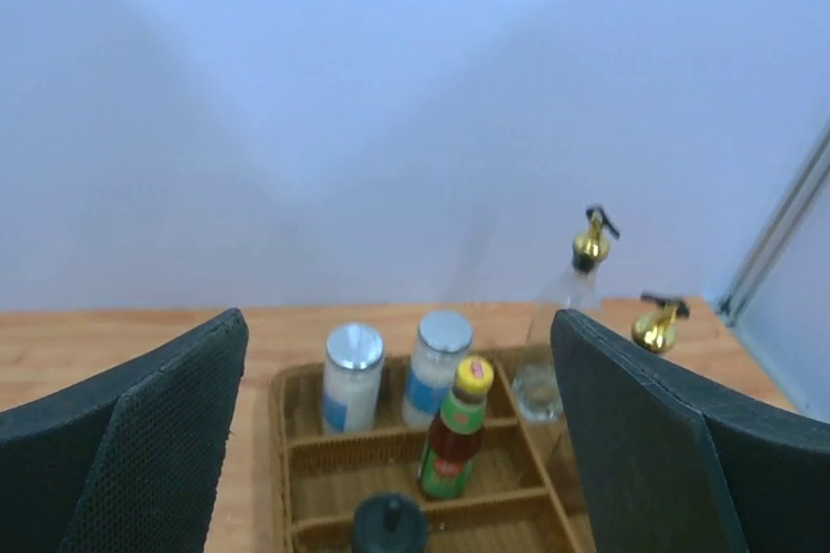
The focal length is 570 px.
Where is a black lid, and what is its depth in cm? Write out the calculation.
Pixel: (388, 519)
Opposite edges: (353, 522), (425, 522)
Apparent size = 425 - 353 = 72 px
Real size ≈ 5.9 cm
Depth = focal length × real size / apparent size = 570 × 5.9 / 72 = 46.7 cm
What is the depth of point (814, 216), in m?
0.821
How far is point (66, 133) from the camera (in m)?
0.618
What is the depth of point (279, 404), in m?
0.607
